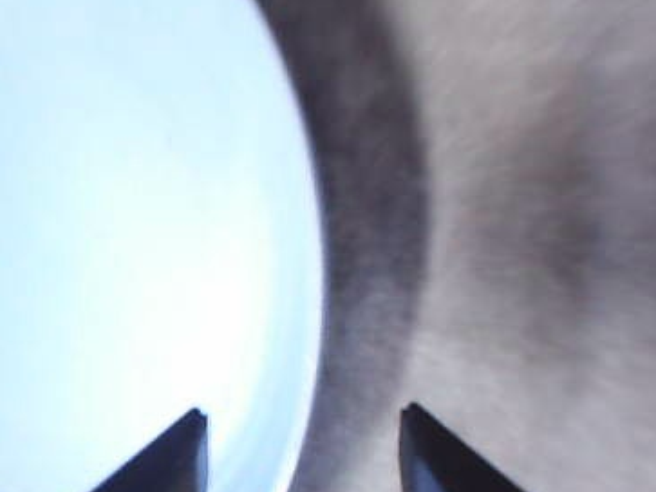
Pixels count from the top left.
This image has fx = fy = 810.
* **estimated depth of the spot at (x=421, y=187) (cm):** 16.3
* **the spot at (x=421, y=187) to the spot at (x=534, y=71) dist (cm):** 3.0
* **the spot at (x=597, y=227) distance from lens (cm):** 14.7
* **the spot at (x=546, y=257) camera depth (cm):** 15.2
